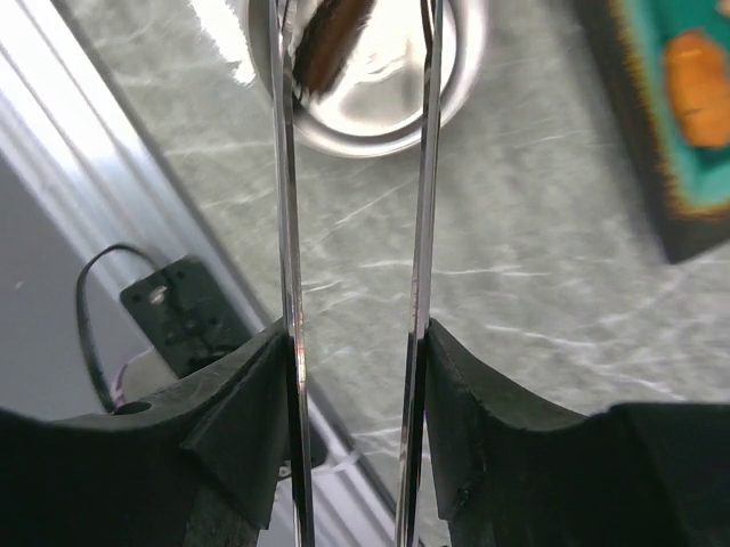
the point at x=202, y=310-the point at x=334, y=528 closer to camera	the point at x=202, y=310
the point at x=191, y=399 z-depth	8.0 cm
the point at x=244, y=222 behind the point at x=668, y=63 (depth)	6.2 cm
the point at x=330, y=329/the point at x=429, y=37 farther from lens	the point at x=330, y=329
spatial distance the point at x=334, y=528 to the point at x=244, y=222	28.8 cm
